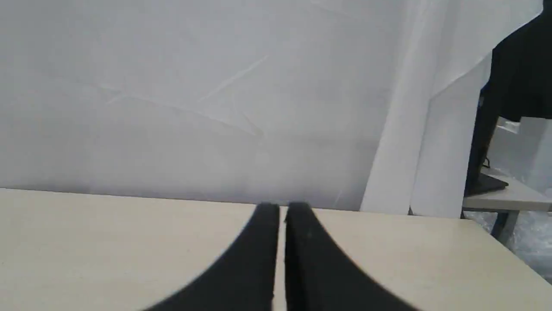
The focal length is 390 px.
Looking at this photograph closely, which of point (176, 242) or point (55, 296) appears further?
point (176, 242)

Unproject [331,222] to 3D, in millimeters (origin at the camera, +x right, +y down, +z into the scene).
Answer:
(104, 143, 729)

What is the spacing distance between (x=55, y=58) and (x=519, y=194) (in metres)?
1.167

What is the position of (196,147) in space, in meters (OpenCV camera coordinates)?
(-0.151, 0.003, 0.734)

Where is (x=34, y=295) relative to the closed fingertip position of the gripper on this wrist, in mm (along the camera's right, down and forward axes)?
(-273, 140, 313)

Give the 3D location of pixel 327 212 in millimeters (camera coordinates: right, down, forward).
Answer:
(103, 132, 772)

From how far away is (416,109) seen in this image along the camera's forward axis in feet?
2.394

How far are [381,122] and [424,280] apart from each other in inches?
12.25

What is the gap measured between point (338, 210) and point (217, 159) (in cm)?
27.7

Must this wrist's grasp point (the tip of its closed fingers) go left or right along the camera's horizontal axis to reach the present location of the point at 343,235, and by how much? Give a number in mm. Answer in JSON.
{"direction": "right", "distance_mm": 117}

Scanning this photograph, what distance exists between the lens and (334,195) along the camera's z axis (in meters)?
0.802

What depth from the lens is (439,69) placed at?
2.370ft

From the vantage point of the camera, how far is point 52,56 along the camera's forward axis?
651 millimetres

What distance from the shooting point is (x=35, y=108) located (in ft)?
2.207

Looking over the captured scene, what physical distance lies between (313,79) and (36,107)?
49.2 cm

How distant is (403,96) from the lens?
28.47 inches

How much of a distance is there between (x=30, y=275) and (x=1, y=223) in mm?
161

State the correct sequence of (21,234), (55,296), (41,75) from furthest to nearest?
(41,75) → (21,234) → (55,296)

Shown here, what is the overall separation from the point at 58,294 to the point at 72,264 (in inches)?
2.47

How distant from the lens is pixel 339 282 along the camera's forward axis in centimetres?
7.3

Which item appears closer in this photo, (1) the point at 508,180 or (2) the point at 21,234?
(2) the point at 21,234

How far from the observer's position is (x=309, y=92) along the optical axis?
0.729 metres

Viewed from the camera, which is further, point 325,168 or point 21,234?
point 325,168

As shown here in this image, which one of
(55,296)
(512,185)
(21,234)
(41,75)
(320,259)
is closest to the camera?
(320,259)

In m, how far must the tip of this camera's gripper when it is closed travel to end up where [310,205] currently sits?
0.691

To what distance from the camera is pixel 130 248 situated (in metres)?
0.553

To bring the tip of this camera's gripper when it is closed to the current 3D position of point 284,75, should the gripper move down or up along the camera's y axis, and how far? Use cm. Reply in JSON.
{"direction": "up", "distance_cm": 15.7}
